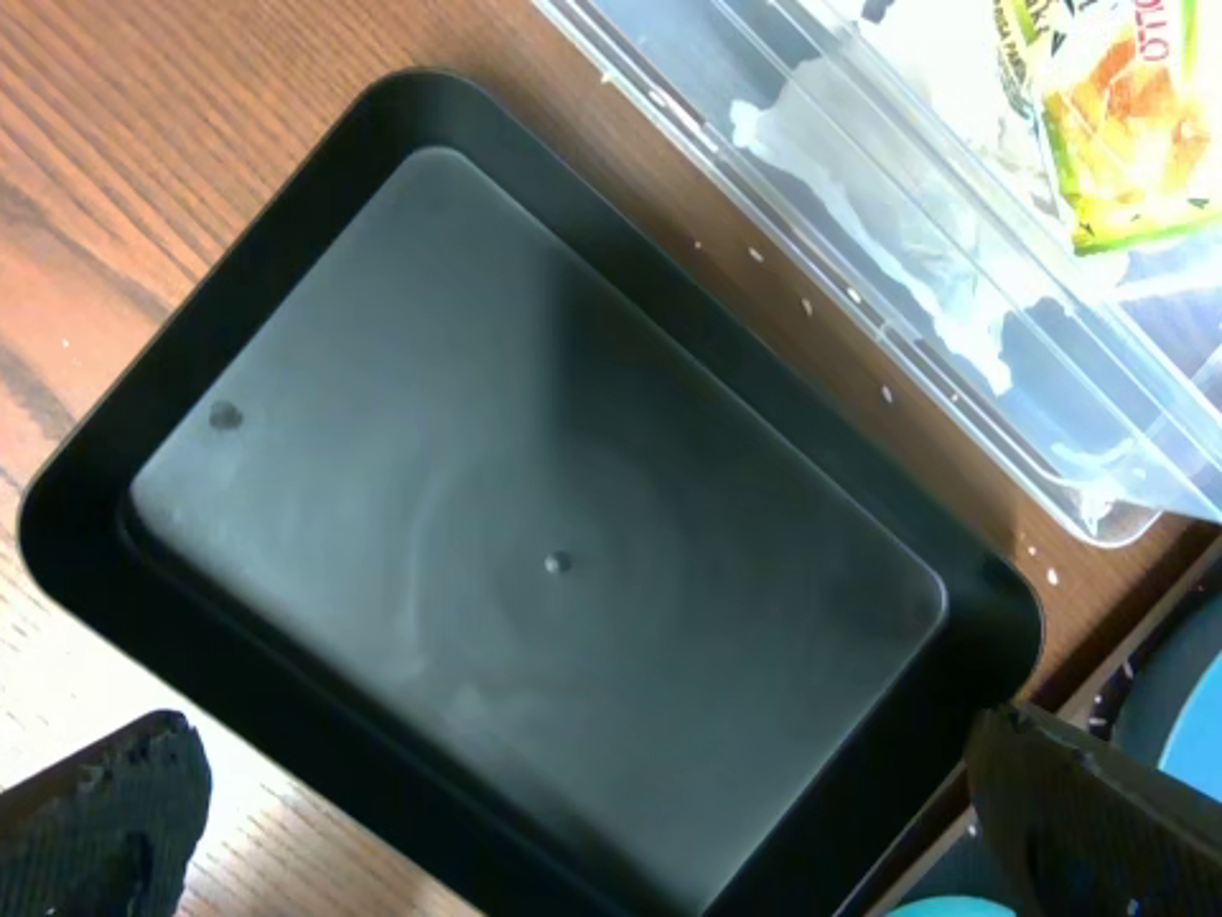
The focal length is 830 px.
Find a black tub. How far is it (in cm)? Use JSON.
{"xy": [454, 505], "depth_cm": 27.8}
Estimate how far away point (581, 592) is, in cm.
28.5
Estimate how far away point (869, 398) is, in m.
0.29
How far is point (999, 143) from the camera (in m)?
0.26
